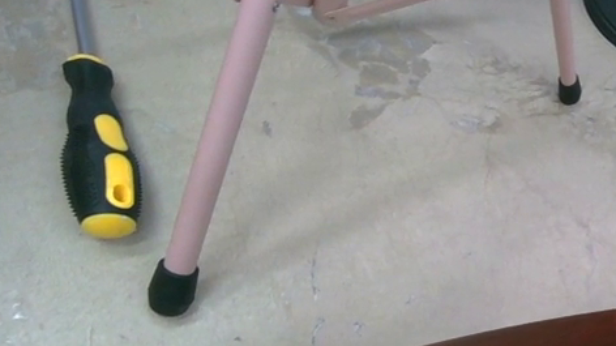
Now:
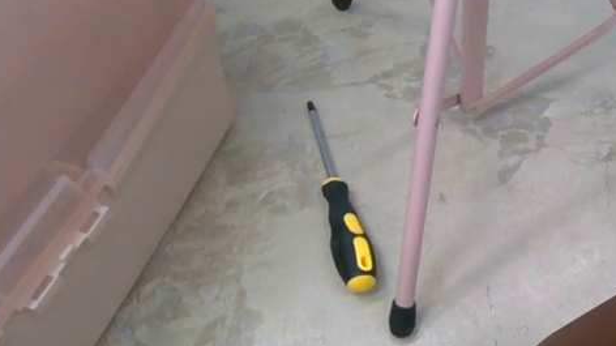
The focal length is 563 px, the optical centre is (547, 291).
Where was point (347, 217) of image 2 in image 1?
[102, 120]
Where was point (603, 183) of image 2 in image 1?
[483, 157]
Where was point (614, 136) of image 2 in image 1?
[502, 104]
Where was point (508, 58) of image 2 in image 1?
out of view
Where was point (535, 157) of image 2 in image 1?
[404, 105]
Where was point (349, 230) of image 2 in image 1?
[101, 140]
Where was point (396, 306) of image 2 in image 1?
[164, 269]
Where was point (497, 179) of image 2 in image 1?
[349, 121]
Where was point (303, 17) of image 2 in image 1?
out of view
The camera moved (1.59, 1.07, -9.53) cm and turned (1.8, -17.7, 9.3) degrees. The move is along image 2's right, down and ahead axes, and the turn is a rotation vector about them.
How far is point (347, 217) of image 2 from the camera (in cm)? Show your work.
Same point in image 1: (102, 120)
Lens distortion: too large to triangulate
Depth ≈ 42.9 cm
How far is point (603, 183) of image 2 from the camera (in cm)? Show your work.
Same point in image 1: (483, 157)
Lens distortion: small
Without the rotation = (483, 157) rotated by (-1.8, 17.7, -9.3) degrees = (638, 173)
Shift in x = 638 - 603 = 35 px
Pixels from centre = 638 - 547 = 91 px
Depth = (focal length · move right - pixels from centre · move ahead) / shift = (563 · 1.59 - 91 · (-9.53)) / 35 = (895.17 - (-867.23)) / 35 = 1762.4 / 35 = 50.4 cm
